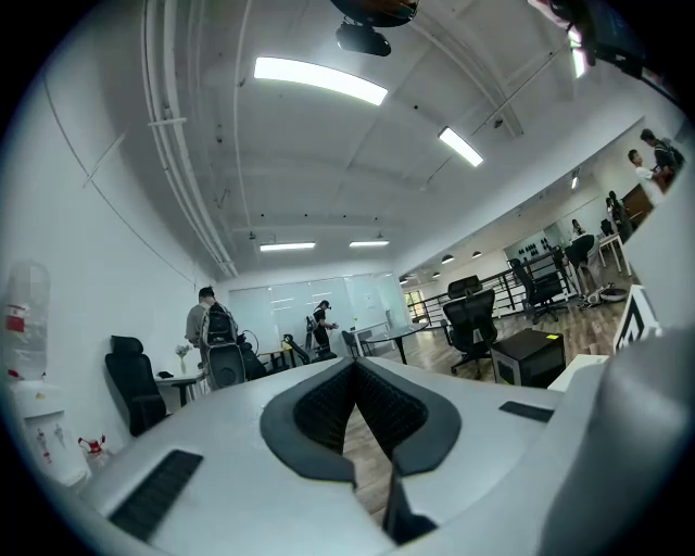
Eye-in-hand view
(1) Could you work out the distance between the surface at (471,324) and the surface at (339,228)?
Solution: 3.90m.
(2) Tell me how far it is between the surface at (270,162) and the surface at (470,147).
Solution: 3.15m.
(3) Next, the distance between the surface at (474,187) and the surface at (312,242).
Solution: 4.06m.
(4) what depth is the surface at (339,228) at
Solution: 4.46m.
